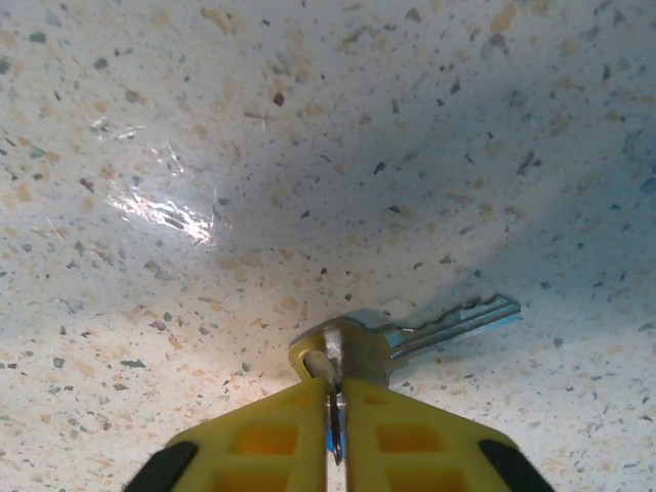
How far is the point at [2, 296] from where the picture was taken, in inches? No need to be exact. 3 in
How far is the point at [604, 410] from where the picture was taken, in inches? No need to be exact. 4 in
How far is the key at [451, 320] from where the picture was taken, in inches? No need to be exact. 4 in
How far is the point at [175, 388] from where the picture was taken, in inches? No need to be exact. 4 in
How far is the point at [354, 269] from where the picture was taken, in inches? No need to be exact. 3 in
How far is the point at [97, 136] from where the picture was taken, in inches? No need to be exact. 3 in
